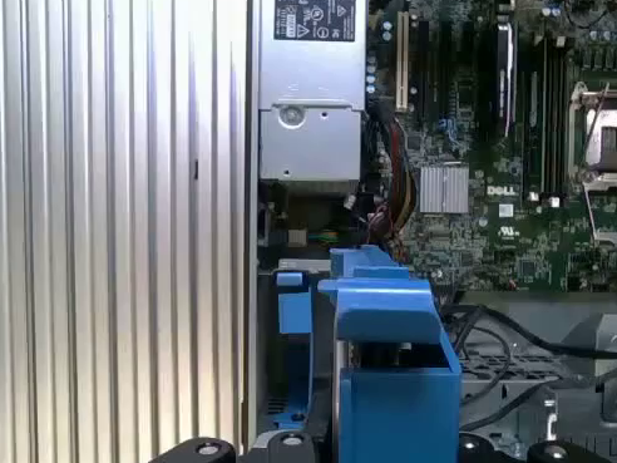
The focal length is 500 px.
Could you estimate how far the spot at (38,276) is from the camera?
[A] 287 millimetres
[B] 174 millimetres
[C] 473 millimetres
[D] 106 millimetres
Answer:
C
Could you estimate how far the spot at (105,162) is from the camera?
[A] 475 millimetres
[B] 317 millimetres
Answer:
A
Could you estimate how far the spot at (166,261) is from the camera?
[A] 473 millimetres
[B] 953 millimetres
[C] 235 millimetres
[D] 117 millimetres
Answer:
A
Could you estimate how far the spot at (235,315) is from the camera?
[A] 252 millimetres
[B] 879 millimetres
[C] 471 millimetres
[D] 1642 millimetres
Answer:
C
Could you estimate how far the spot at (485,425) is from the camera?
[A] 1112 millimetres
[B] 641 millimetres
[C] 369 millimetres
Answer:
C
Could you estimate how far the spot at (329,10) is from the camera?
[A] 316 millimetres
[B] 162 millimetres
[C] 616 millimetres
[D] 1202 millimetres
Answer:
A
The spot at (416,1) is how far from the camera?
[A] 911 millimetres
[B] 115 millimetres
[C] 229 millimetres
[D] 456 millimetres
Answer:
D
